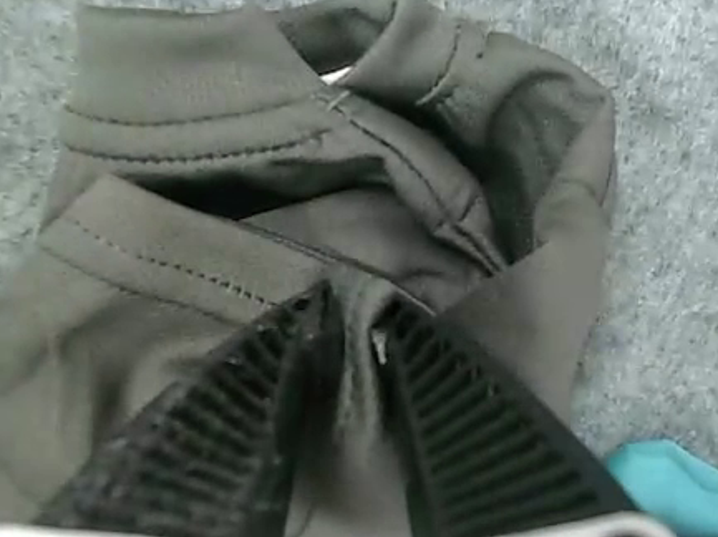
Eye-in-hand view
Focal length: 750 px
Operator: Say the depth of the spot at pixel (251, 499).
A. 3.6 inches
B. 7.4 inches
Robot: A
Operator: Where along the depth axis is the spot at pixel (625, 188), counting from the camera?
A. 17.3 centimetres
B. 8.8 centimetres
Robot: A
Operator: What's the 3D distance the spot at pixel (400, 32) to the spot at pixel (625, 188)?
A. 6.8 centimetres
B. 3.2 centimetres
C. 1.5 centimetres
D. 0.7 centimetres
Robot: A
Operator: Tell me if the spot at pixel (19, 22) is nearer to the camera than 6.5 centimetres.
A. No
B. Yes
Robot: A
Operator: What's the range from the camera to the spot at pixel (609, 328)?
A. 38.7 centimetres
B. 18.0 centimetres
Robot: B
